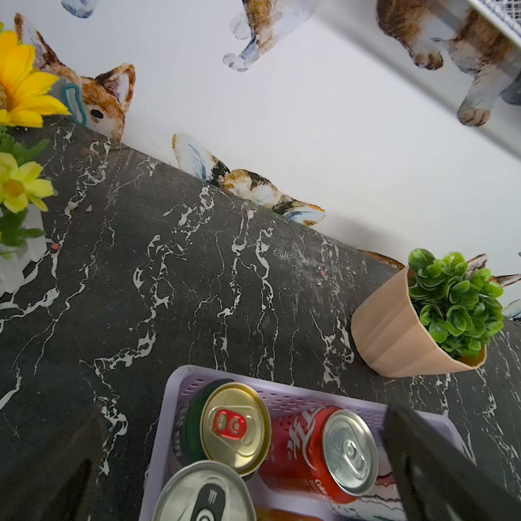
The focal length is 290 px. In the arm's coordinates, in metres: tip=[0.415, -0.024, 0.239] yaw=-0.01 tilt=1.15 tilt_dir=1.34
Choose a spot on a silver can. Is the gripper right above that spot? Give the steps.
Silver can: at (203, 494)
Spot straight below the gripper: (154, 451)
Gap right in the picture ≈ 0.020 m
Gap up in the picture ≈ -0.022 m
Picture right, in the arm's axes = (cos(yaw), sin(yaw)) = (cos(-0.01), sin(-0.01)) = (1.000, -0.010)
Picture up, in the arm's axes = (-sin(yaw), cos(yaw)) = (0.010, 1.000)
Move = gap right × picture right + gap up × picture up = 0.020 × (1.000, -0.010) + (-0.022) × (0.010, 1.000) = (0.020, -0.022) m
New position = tip + move = (0.415, -0.024) + (0.020, -0.022) = (0.435, -0.046) m
Distance to move = √(0.020² + (-0.022)²) = 0.030 m
Lined up (within 0.02 m)? 0.030 ≥ 0.02, so no
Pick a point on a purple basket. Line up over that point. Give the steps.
Purple basket: at (288, 400)
Spot straight below the gripper: (154, 451)
Gap right in the picture ≈ 0.117 m
Gap up in the picture ≈ 0.041 m
Picture right, in the arm's axes = (cos(yaw), sin(yaw)) = (cos(-0.01), sin(-0.01)) = (1.000, -0.010)
Picture up, in the arm's axes = (-sin(yaw), cos(yaw)) = (0.010, 1.000)
Move = gap right × picture right + gap up × picture up = 0.117 × (1.000, -0.010) + 0.041 × (0.010, 1.000) = (0.117, 0.040) m
New position = tip + move = (0.415, -0.024) + (0.117, 0.040) = (0.532, 0.016) m
Distance to move = √(0.117² + 0.040²) = 0.124 m
Lined up before moving (within 0.02 m)? 0.124 ≥ 0.02, so no
